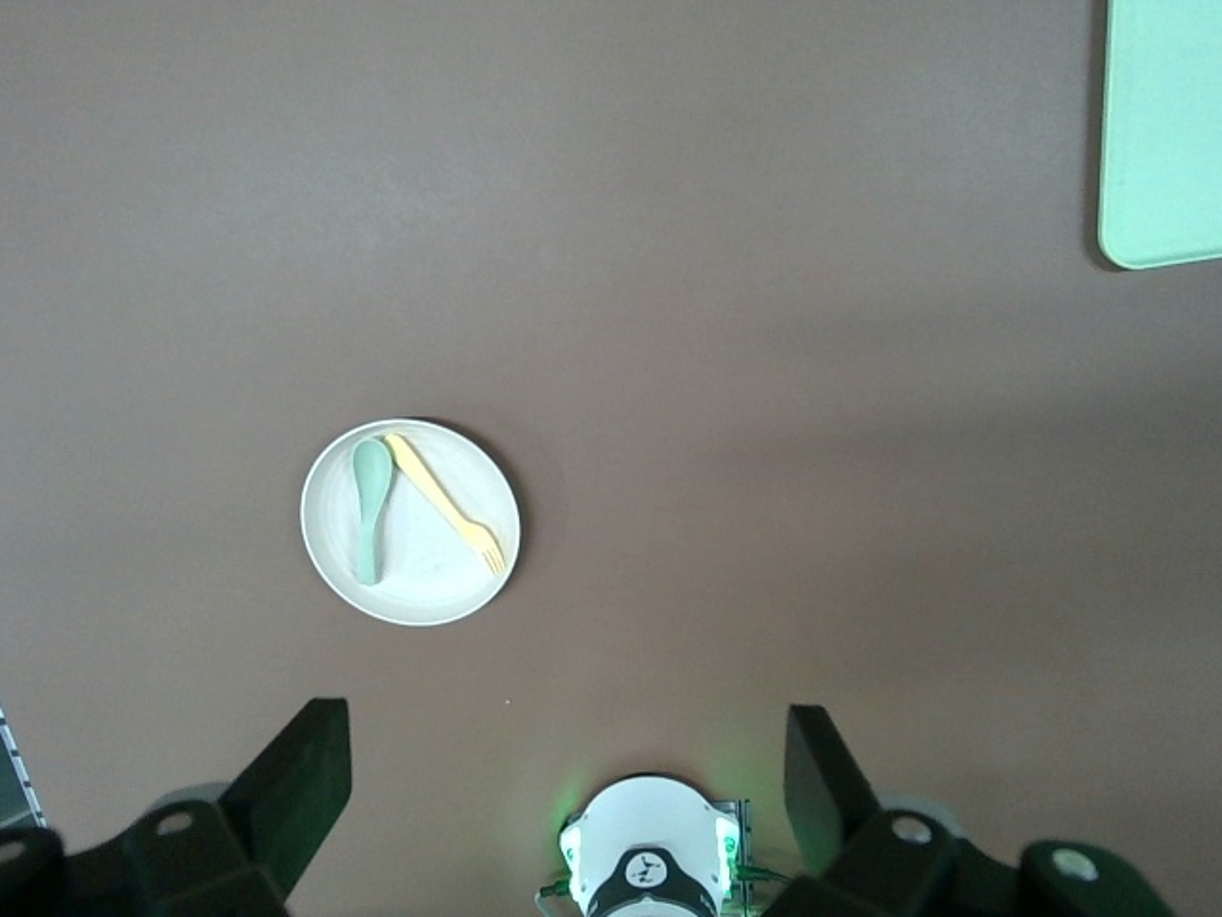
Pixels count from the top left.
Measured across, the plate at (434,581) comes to 20.1 cm.
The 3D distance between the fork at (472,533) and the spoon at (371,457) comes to 11.3 cm.
